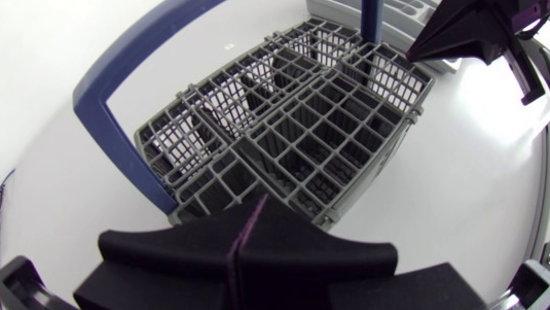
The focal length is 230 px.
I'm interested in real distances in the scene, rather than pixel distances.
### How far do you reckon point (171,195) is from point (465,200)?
Roughly 0.307 m.

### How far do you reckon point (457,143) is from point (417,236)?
Roughly 0.149 m.

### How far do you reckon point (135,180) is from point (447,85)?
Roughly 0.434 m.

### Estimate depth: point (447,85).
Roughly 0.303 m.

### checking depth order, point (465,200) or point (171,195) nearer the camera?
It's point (171,195).

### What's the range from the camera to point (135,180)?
The camera is 0.099 m from point (135,180).

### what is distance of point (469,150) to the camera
It's roughly 0.241 m from the lens.

